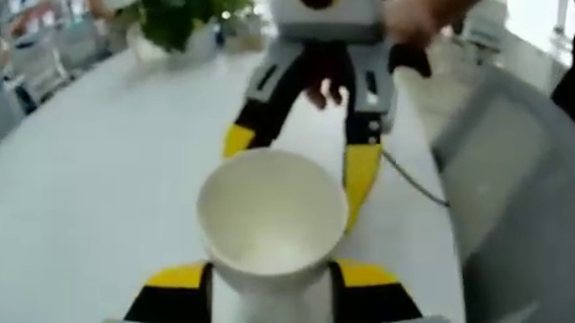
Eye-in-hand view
- Looking at the picture, what's the actual width of the white paper cup located at <272, 211>?
[a] 11.8 centimeters
[b] 19.4 centimeters
[c] 7.2 centimeters
- c
- Work out how far the white paper cup located at <272, 211> is from the camera's viewpoint.
[a] 22.6 centimeters
[b] 14.3 centimeters
- b
- Give me the depth of the leafy green plant.
[a] 38.8 centimeters
[b] 26.2 centimeters
[c] 57.6 centimeters
- c
